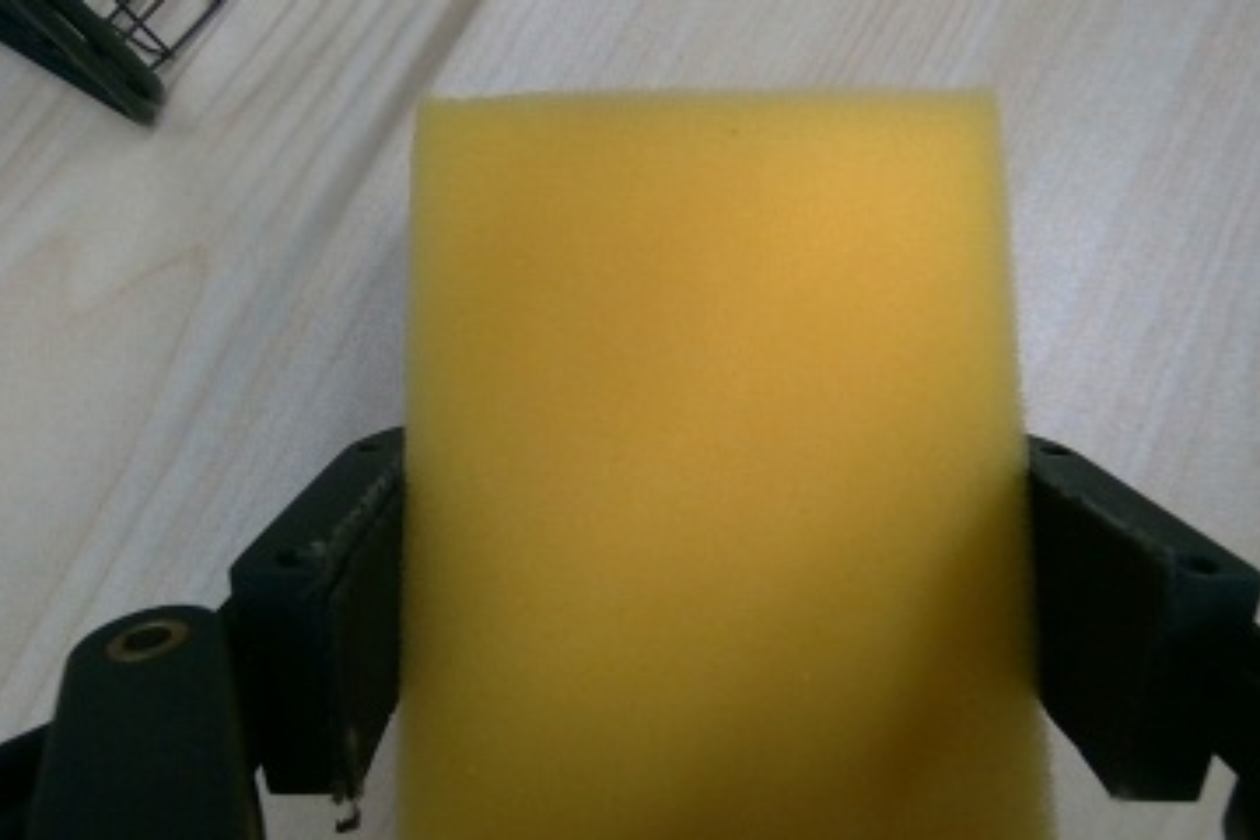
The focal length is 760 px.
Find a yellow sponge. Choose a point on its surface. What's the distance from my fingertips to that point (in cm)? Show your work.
Where the fingertips would meet: pixel (698, 470), depth ~ 11.4 cm
Yellow sponge: pixel (719, 652), depth ~ 7.9 cm
Forward = object depth - fingertip depth = 7.9 - 11.4 = -3.5 cm
Right of the fingertips ~ -0.1 cm
Down from the fingertips ~ 1.7 cm
Total distance = sqrt(forward**2 + right**2 + down**2) = sqrt((-3.5)**2 + (-0.1)**2 + 1.7**2) = 3.9 cm
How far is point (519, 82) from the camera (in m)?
0.13
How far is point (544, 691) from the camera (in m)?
0.08
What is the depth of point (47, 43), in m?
0.13
